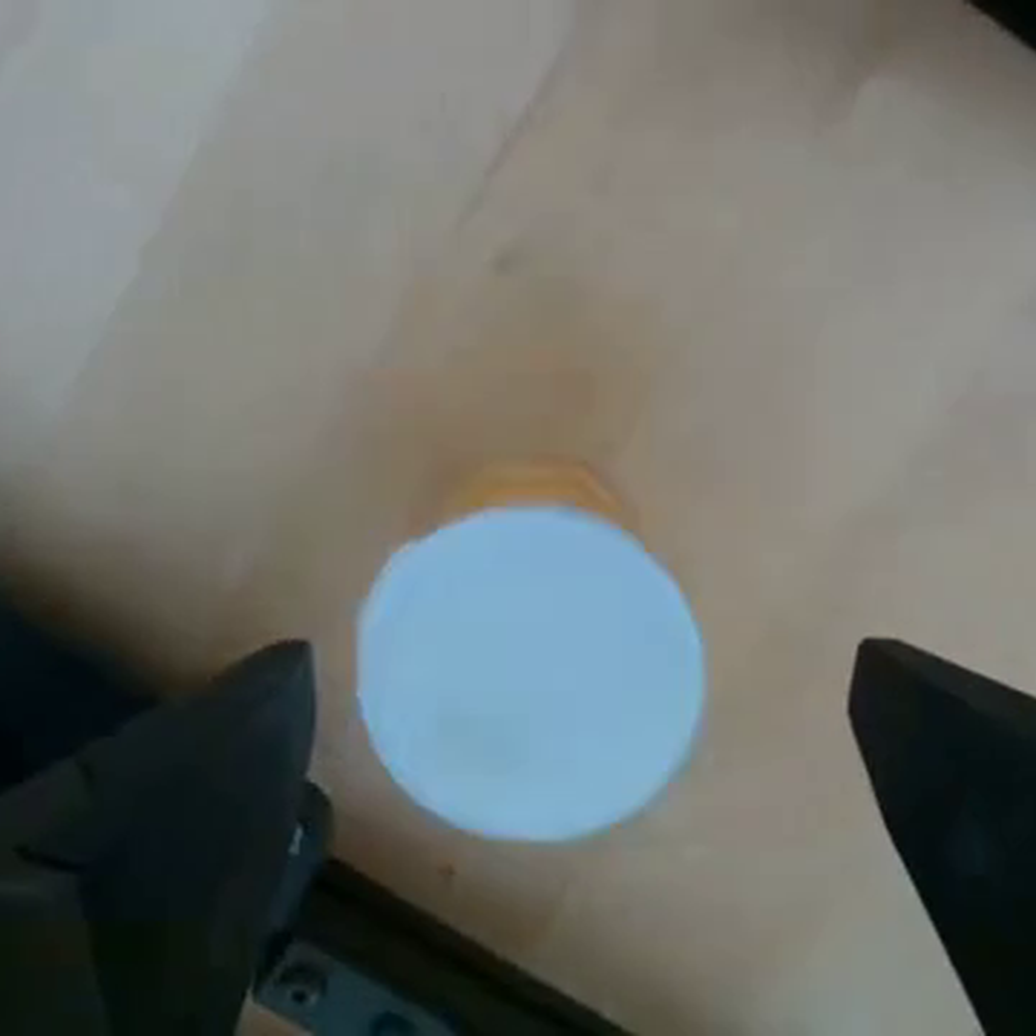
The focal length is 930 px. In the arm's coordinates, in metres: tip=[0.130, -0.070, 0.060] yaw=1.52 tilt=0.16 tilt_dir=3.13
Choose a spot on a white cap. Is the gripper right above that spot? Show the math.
White cap: at (530, 677)
Going straight down, the gripper lands at: (573, 668)
Offset right in the picture ≈ -0.005 m
Offset up in the picture ≈ -0.001 m
Picture right, in the arm's axes = (cos(yaw), sin(yaw)) = (cos(1.52), sin(1.52)) = (0.051, 0.999)
Picture up, in the arm's axes = (-sin(yaw), cos(yaw)) = (-0.999, 0.051)
Move = offset right × picture right + offset up × picture up = -0.005 × (0.051, 0.999) + (-0.001) × (-0.999, 0.051) = (0.001, -0.005) m
Target = tip + move = (0.130, -0.070) + (0.001, -0.005) = (0.131, -0.075) m
Distance to move = √(0.001² + (-0.005)²) = 0.005 m
Lined up (within 0.02 m)? 0.005 < 0.02, so yes
